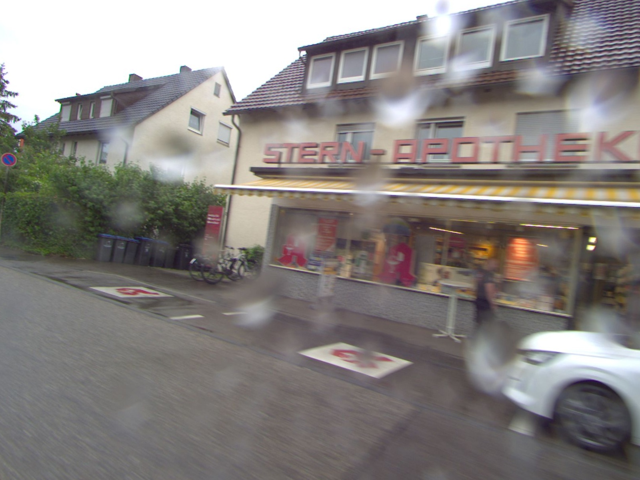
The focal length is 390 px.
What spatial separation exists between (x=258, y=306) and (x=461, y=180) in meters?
5.14

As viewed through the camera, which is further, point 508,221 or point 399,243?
point 399,243

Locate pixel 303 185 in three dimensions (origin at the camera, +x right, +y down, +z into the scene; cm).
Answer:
(-40, -129, 973)

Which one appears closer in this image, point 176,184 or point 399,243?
point 399,243

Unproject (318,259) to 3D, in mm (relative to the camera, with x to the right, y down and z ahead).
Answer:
(-26, 514, 10793)

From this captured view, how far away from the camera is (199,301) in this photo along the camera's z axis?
8871 mm

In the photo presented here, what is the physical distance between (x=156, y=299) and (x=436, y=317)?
6.04 metres

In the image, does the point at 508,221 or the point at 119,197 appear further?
the point at 119,197

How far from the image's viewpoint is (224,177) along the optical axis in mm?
24378

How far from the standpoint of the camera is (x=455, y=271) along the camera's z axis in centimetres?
888

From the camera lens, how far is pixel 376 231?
33.4 feet

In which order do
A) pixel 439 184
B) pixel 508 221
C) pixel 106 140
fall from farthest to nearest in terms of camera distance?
pixel 106 140
pixel 439 184
pixel 508 221

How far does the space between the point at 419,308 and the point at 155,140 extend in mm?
16911

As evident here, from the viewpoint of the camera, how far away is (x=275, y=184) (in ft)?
33.0

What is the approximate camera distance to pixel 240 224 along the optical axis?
15.0 metres

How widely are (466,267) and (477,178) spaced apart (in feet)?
7.95

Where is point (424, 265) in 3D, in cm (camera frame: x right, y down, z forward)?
(243, 58, 903)

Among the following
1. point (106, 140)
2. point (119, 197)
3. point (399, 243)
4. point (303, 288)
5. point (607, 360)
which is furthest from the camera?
point (106, 140)

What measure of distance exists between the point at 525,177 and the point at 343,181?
167 inches

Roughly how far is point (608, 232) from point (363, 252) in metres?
5.22

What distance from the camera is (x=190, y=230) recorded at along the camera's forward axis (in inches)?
640

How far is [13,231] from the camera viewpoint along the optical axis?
535 inches

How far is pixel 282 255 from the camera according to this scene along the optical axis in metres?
11.7
